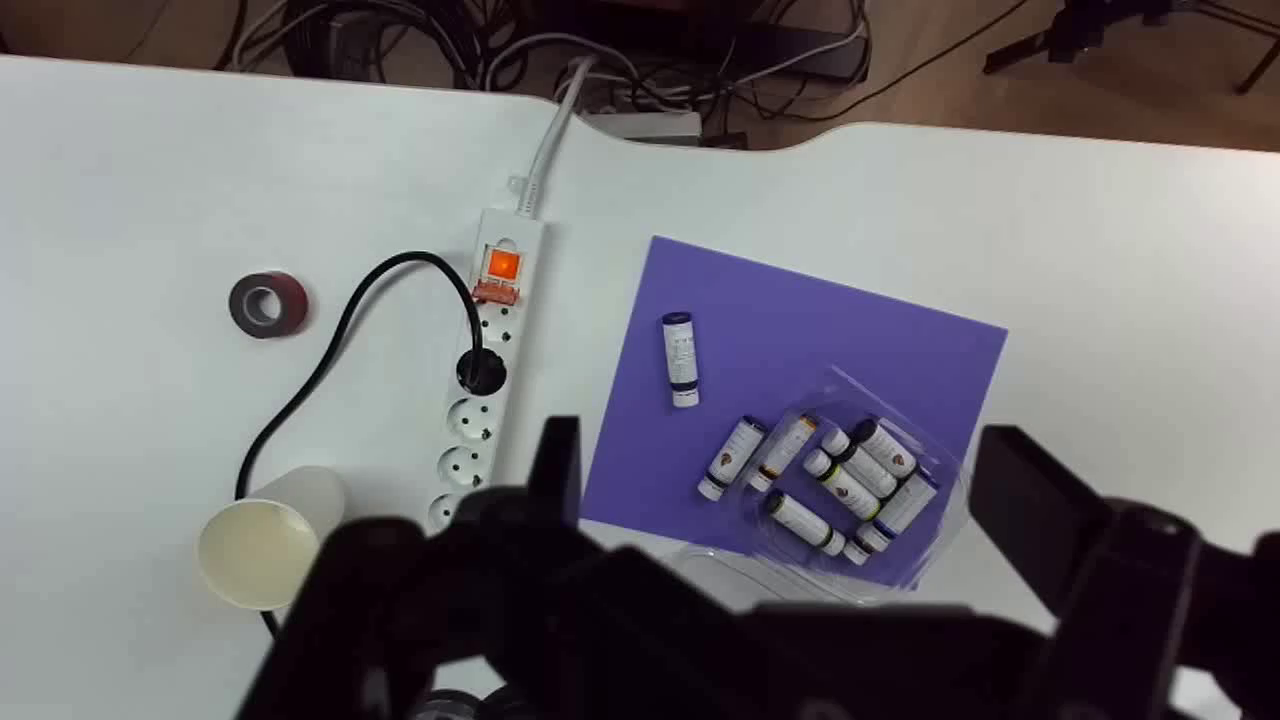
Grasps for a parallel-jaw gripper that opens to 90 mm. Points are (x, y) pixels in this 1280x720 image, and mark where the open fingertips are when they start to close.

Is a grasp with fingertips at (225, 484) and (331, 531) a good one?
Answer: Yes

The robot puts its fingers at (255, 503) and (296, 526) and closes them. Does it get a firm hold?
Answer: No

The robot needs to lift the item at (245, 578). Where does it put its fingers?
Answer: [[222, 493], [316, 568]]

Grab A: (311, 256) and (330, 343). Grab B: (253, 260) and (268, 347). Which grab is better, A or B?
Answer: B

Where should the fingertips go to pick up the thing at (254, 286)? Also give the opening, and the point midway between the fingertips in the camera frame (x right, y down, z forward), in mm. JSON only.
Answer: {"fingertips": [[254, 260], [291, 345]], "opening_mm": 73, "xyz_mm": [-299, -48, 592]}

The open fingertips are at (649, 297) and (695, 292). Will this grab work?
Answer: No

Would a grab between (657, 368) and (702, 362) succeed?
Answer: Yes

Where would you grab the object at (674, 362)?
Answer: [[655, 360], [704, 355]]

